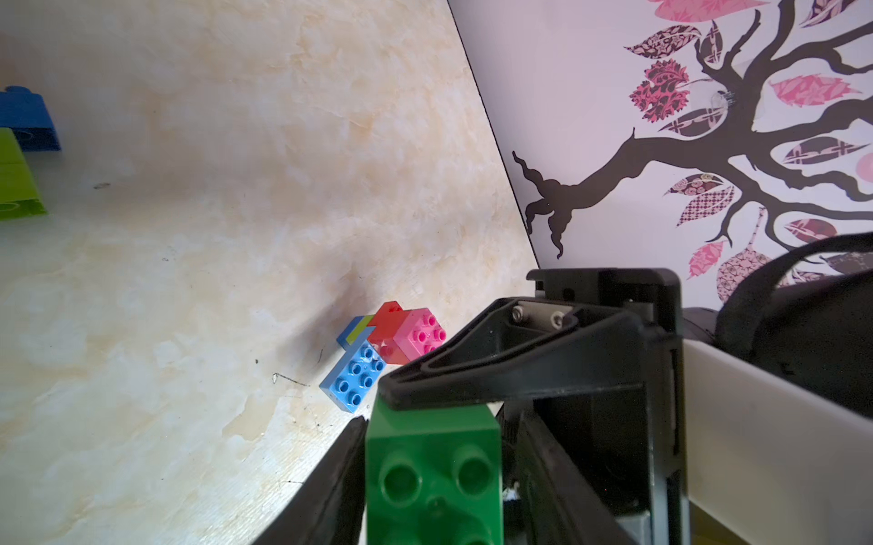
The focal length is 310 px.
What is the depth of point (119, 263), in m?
0.212
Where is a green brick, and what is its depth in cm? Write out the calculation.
Pixel: (432, 472)
Opposite edges: (365, 472), (501, 472)
Span in pixels = 501 - 365 = 136 px
Actual span: about 3.4 cm
Distance from the camera = focal length * actual span / span in pixels = 310 * 3.4 / 136 = 7.8 cm
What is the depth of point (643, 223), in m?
0.595
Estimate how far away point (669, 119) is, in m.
0.521
